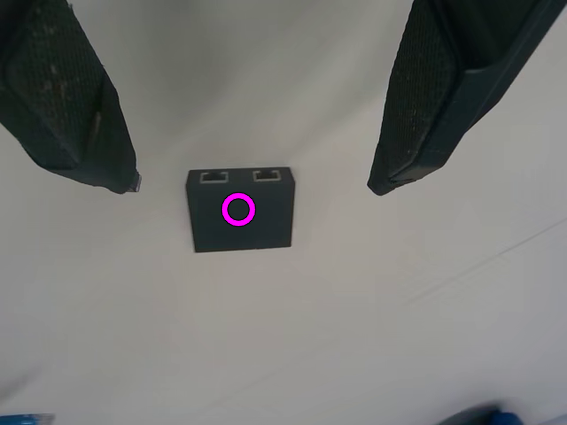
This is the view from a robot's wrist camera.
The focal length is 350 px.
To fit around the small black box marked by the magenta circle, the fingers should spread 5 centimetres.
